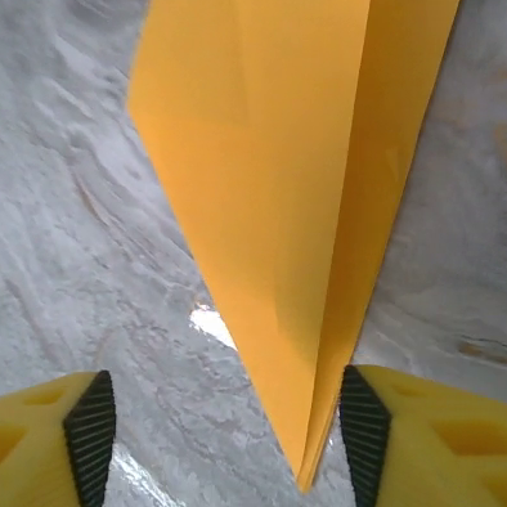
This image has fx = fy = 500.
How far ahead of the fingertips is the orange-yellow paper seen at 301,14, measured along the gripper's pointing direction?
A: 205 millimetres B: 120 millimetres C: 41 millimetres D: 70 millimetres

D

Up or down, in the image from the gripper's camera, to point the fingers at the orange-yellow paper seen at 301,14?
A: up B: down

A

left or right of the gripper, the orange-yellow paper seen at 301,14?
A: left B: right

B

